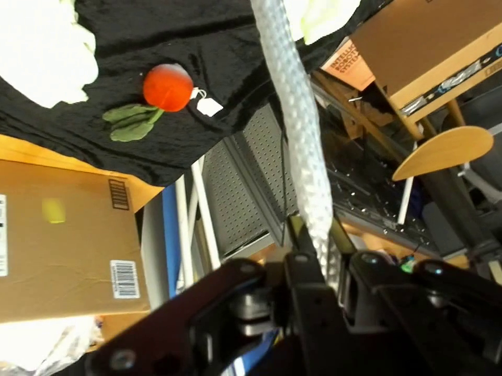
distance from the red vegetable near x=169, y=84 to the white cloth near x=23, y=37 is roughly 20.5 cm
